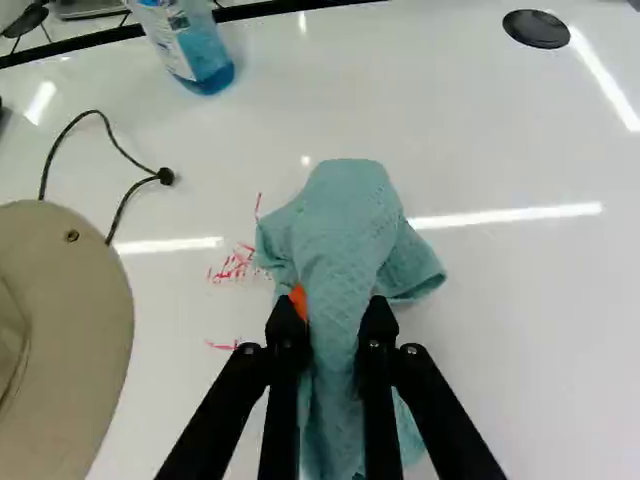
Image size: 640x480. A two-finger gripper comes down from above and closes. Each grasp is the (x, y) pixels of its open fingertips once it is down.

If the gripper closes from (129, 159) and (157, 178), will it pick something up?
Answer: No

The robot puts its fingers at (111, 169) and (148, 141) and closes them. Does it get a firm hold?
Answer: Yes

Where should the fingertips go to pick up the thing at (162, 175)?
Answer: [[111, 149], [132, 131]]

